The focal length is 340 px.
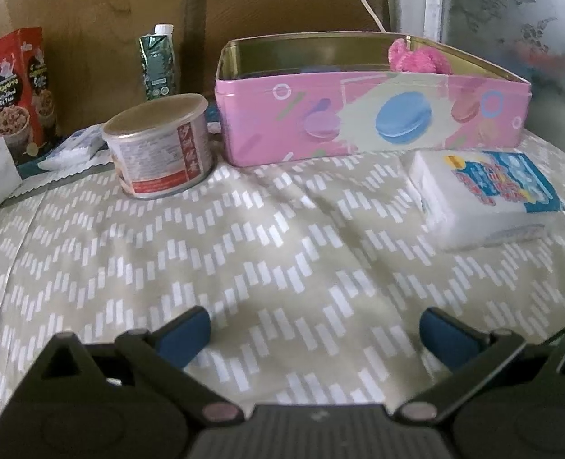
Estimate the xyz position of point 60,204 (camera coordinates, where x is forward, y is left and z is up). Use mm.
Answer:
(237, 188, 21)

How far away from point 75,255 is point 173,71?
34.3 centimetres

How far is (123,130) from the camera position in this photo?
20.5 cm

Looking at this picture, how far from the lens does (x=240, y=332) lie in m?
0.142

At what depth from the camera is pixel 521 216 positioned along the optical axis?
5.91 inches

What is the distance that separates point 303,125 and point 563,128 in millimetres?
408

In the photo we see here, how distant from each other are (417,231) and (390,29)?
0.515m

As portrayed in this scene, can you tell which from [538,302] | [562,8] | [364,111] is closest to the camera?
[538,302]

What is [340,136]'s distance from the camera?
24.4 cm

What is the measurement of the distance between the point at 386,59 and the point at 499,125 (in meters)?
0.285

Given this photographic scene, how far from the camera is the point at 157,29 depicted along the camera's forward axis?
388 millimetres

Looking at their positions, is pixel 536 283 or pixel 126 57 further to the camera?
pixel 126 57

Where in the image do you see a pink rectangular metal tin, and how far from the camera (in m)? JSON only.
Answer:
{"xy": [370, 117], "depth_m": 0.236}

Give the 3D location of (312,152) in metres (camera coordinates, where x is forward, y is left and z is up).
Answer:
(0.251, -0.022, 0.059)

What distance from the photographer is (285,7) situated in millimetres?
445

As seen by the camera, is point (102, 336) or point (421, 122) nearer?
point (102, 336)

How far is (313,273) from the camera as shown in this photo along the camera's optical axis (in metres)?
0.164

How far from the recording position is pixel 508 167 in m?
0.173
